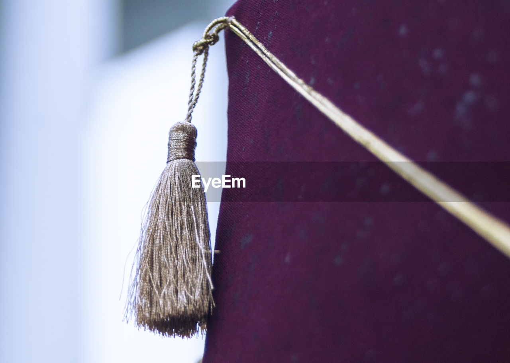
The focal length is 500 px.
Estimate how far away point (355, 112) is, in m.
0.155
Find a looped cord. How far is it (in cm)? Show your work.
Pixel: (204, 50)
Edges: (185, 119), (218, 18)
Size in pixels = sqrt((218 - 185)**2 + (119 - 18)**2) = 106 px
Real size ~ 4.3 cm
Distance = focal length * real size / size in pixels = 500 * 4.3 / 106 = 20.3 cm
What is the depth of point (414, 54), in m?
0.147
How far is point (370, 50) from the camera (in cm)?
15.5
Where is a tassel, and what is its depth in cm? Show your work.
Pixel: (176, 232)
Edges: (165, 334), (214, 20)
Size in pixels = sqrt((214 - 165)**2 + (334 - 20)**2) = 318 px
Real size ~ 11.1 cm
Distance = focal length * real size / size in pixels = 500 * 11.1 / 318 = 17.5 cm
